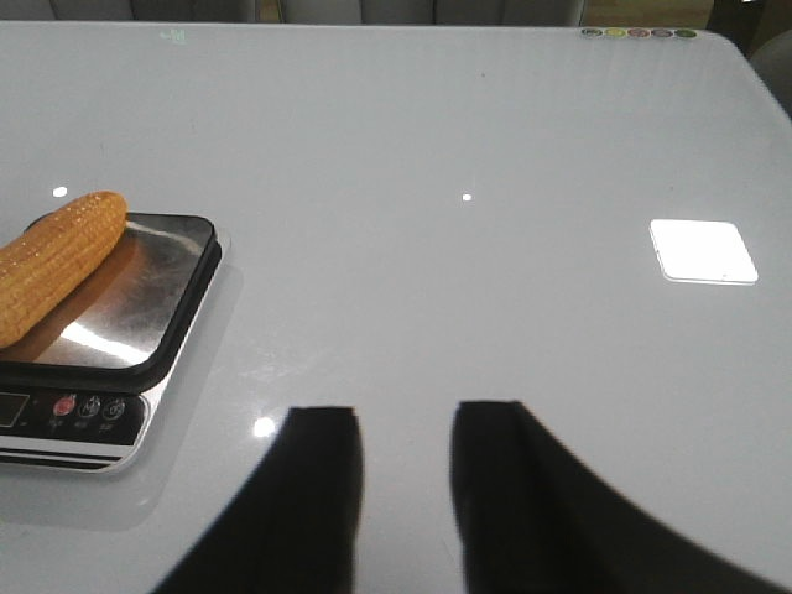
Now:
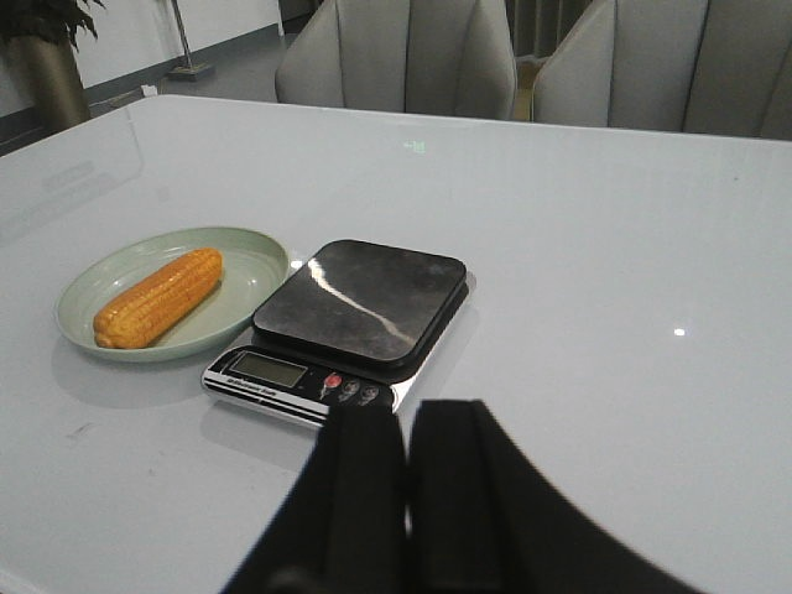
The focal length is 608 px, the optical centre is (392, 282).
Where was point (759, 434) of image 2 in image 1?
[521, 351]
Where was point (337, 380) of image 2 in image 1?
[70, 404]
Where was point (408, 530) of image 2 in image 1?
on the gripper
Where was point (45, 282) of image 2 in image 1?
out of view
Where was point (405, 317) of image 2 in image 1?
[146, 305]
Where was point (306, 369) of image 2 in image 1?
[27, 397]
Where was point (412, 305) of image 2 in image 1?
[153, 287]
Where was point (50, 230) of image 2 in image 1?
out of view
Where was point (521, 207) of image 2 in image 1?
[276, 134]
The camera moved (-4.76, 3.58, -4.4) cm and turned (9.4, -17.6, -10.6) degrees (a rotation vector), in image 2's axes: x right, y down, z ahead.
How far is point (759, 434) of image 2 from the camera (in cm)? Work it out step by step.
In image 1: (521, 351)
Lens distortion: small
With the camera's turn undone = (521, 351) rotated by (-9.4, 17.6, 10.6) degrees = (718, 516)
Disparity in y = 516 - 434 = 82 px
Pixels from centre = 516 - 282 = 234 px
Depth = (focal length * move down - pixels from centre * move ahead) / disparity = (608 * 3.58 - 234 * (-4.4)) / 82 = (2176.64 - (-1029.6)) / 82 = 3206.24 / 82 = 39.1 cm
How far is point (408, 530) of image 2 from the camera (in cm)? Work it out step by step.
In image 1: it moves with the camera, so can't triangulate
Depth ~ 8.2 cm
